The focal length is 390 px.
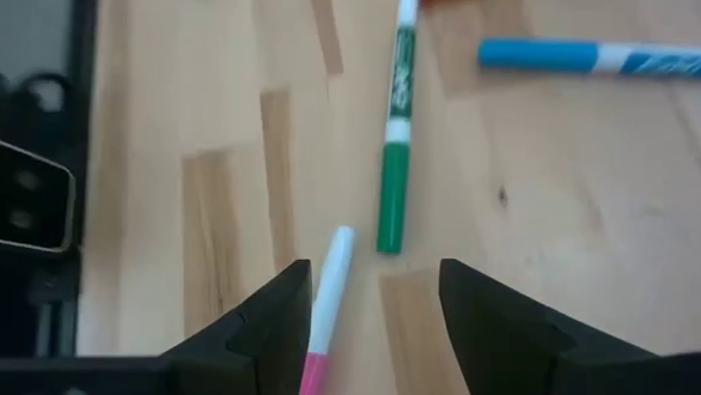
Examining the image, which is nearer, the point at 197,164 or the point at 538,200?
the point at 538,200

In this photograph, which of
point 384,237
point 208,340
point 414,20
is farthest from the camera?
point 414,20

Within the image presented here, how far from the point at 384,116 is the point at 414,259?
67 mm

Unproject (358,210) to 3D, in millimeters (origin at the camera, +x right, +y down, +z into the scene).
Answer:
(3, 6, 169)

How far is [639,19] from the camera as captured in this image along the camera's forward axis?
0.578 feet

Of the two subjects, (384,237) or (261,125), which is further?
(261,125)

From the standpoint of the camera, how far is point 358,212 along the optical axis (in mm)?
169

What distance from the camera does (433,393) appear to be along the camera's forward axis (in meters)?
0.143

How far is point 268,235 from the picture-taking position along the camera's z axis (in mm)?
172

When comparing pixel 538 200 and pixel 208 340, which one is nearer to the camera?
pixel 208 340

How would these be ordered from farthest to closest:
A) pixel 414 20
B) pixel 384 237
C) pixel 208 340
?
pixel 414 20 > pixel 384 237 > pixel 208 340

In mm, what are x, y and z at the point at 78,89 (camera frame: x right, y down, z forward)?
(-156, -62, 218)

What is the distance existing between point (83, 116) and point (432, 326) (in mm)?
213

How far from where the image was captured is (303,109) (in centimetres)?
18.9

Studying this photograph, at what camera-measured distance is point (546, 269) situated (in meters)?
0.150

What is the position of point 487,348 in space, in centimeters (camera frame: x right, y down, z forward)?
(2.8, 3.1, 7.9)

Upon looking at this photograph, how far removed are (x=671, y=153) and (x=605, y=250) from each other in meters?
0.048

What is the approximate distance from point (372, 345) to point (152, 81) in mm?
179

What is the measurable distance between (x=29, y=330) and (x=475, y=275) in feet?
0.656

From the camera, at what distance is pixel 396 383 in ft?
0.479

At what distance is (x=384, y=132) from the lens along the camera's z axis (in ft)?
0.587

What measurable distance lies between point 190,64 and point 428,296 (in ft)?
0.565

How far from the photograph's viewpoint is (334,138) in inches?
7.16
